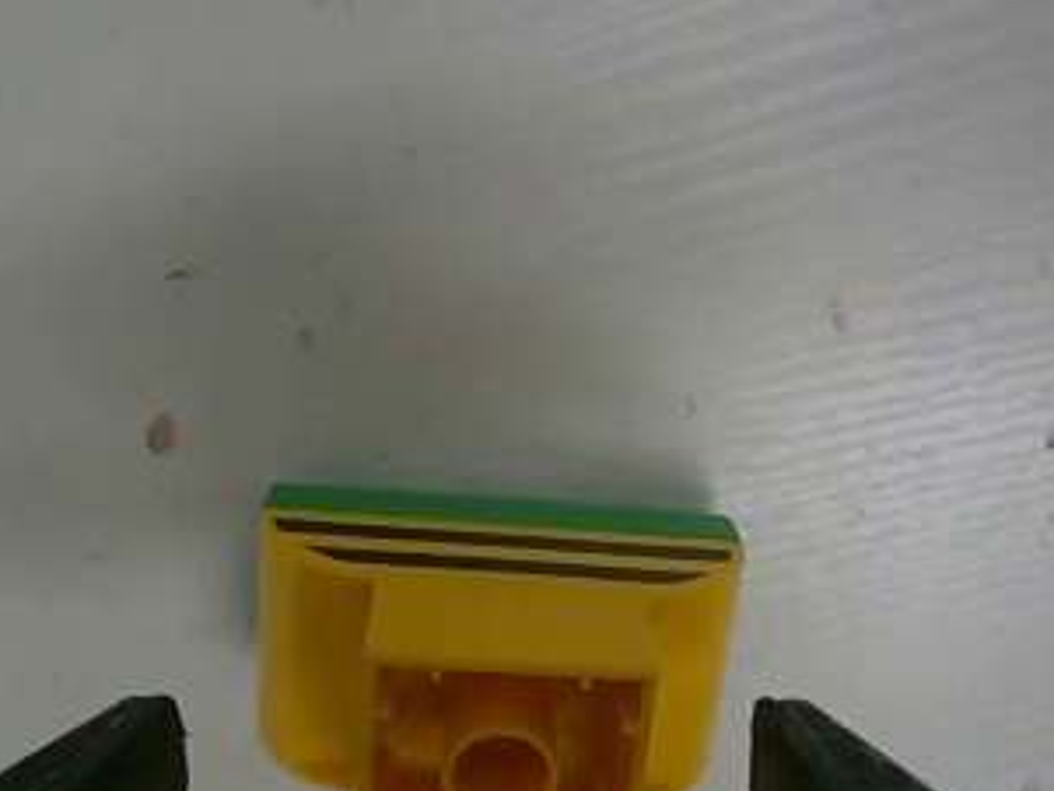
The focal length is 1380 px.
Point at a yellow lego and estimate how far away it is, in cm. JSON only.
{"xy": [488, 666], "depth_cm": 14.8}
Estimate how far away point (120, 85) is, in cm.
16.9
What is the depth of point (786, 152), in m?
0.17
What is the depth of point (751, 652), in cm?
20.3
